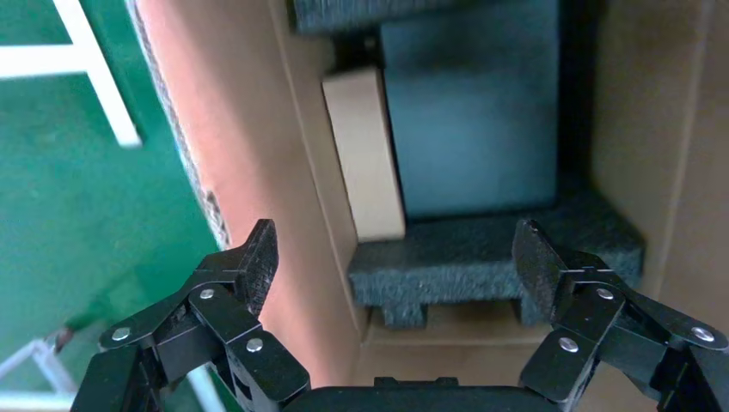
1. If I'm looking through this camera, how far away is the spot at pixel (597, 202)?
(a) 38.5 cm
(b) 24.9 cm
a
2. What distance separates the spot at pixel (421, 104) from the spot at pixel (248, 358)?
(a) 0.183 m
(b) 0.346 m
b
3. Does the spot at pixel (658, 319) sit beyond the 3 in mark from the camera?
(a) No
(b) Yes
b
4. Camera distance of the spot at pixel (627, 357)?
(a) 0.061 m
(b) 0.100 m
b
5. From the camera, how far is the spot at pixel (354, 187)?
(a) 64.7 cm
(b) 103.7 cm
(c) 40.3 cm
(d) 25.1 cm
c
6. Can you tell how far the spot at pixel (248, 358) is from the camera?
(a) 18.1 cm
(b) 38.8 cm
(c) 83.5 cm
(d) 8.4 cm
d
